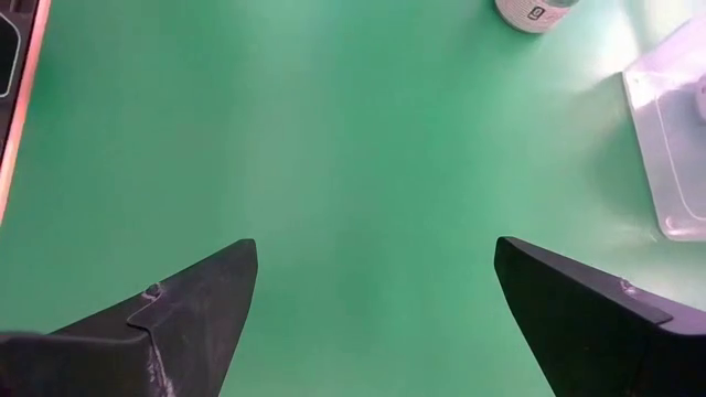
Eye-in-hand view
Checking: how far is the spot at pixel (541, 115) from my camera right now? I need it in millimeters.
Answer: 261mm
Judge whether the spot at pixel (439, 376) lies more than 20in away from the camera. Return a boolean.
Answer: false
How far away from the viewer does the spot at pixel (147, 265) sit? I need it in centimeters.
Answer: 18.3cm
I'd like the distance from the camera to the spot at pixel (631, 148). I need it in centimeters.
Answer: 27.0cm
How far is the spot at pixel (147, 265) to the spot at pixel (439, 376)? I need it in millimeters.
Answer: 168mm
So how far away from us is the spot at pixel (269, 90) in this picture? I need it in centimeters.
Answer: 22.3cm
